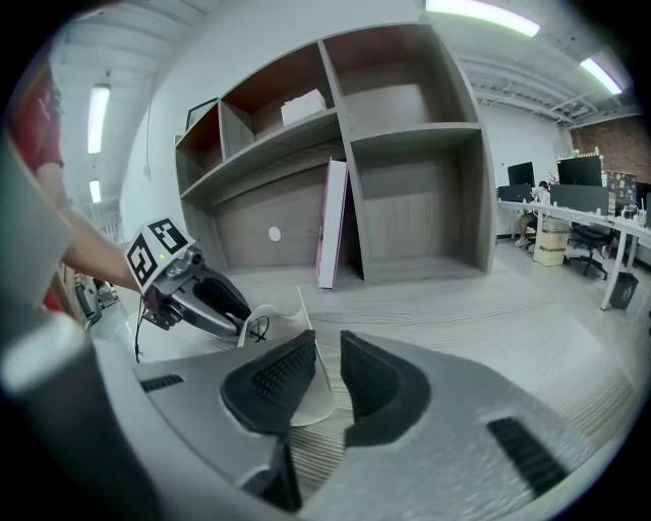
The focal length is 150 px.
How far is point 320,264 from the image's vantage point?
28.4cm

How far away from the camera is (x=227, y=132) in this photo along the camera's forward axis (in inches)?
12.20

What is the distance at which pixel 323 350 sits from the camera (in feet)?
0.539

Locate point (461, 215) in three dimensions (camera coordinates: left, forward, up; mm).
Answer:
(-334, 303, 102)

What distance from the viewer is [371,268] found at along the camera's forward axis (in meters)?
0.301

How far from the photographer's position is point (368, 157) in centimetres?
32.4

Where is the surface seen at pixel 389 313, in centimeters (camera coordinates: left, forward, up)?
(-8.9, 20.3, -8.3)

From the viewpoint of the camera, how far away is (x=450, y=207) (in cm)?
31.4

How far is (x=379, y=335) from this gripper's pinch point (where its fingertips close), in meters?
0.106

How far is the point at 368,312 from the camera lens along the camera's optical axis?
0.216m

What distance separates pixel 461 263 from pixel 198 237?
86.0cm

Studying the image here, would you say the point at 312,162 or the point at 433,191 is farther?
the point at 312,162

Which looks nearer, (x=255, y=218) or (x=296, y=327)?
(x=296, y=327)

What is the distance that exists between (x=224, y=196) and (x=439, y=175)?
0.706m

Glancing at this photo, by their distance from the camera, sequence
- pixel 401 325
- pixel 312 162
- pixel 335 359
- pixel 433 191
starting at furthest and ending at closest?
1. pixel 312 162
2. pixel 433 191
3. pixel 401 325
4. pixel 335 359

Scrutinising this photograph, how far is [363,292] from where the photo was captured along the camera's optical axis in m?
0.272

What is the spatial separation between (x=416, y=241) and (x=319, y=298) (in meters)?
0.292

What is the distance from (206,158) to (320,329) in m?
0.779

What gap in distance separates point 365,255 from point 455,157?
0.332 meters

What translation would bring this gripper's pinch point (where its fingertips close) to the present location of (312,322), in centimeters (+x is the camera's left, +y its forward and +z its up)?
(1.4, 11.3, -4.6)

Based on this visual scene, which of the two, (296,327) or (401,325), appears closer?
(401,325)

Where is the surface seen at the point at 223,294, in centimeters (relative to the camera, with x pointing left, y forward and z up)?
(17.4, 22.5, -6.4)

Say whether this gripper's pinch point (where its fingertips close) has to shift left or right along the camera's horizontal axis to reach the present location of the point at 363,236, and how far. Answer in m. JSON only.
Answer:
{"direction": "right", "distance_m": 0.075}

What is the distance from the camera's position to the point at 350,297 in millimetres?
264

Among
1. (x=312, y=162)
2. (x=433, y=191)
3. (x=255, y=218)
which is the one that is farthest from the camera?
(x=255, y=218)

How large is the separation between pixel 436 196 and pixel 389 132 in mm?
211

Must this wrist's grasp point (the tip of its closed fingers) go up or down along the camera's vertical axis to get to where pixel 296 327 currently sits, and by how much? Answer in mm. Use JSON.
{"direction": "down", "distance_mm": 52}
